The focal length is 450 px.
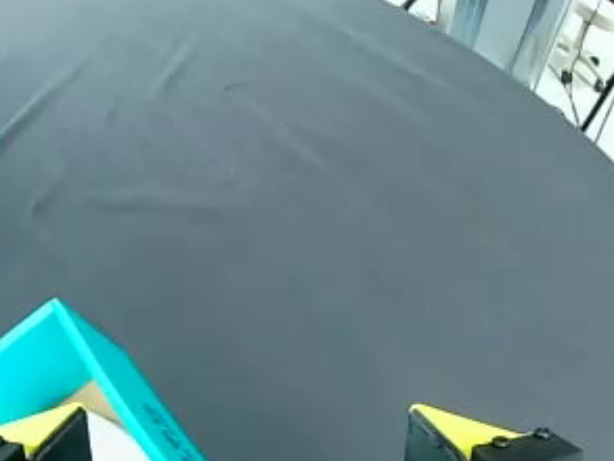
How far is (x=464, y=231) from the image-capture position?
0.471 meters

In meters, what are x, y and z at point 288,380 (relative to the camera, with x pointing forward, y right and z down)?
(0.384, -0.015, 0.135)

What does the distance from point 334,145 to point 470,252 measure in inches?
7.91

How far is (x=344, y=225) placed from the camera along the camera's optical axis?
1.535ft

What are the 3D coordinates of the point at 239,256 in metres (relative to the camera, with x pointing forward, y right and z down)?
(0.446, -0.068, 0.027)

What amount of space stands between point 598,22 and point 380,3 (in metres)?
1.516

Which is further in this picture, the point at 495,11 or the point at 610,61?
the point at 610,61

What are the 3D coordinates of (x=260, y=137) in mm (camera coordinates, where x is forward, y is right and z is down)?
(526, -54, -113)

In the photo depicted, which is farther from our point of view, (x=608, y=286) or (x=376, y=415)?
(x=608, y=286)

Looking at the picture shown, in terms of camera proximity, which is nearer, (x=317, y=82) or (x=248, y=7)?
(x=317, y=82)

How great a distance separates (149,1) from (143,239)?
0.514 meters

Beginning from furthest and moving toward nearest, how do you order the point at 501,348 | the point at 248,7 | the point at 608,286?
the point at 248,7
the point at 608,286
the point at 501,348

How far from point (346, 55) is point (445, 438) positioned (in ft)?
1.983

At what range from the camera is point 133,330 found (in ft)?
1.313

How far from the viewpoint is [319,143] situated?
0.524 meters

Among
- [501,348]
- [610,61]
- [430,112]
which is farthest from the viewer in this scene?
[610,61]

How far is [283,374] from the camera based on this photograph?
0.387 metres

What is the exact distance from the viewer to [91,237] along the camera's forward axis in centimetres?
45.0

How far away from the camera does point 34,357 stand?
0.280 m

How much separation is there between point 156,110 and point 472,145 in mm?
415

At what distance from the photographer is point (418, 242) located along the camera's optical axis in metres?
0.461

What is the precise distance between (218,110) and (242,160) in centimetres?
9.3

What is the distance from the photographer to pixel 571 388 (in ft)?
1.261
